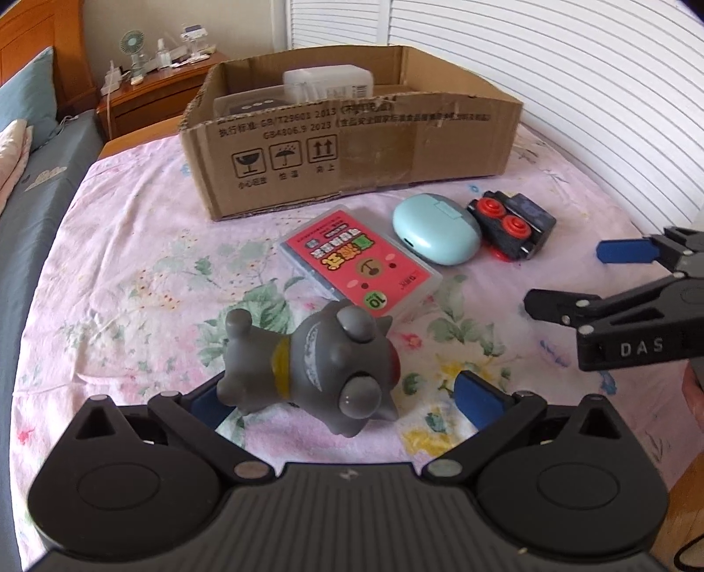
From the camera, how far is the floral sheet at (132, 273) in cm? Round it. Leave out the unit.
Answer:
19
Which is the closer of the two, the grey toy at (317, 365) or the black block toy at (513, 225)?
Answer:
grey toy
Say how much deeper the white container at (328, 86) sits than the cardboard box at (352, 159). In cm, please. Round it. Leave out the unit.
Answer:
7
